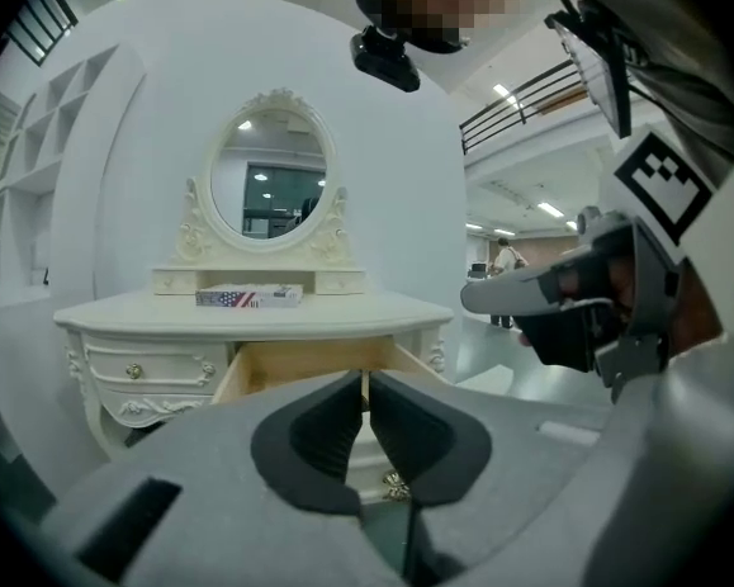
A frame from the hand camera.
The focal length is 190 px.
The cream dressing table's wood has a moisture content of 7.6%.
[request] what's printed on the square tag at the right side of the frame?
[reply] It has a blocky black-and-white pattern, like a fiducial marker.
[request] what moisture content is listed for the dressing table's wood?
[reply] The dressing table's wood is listed at 7.6% moisture content.
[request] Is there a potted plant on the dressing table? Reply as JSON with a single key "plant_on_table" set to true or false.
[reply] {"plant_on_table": false}
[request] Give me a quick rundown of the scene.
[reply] A cream vanity with an oval mirror and carved trim stands against a pale wall, with its middle drawer pulled open and a flat box on top. Gripper jaws fill the foreground, and someone holding another gripper device is on the right. Behind them is an open indoor space with ceiling lights, a railing and a person in the distance.
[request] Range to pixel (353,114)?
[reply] approx. 68.8 cm
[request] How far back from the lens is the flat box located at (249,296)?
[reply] approx. 40.6 cm
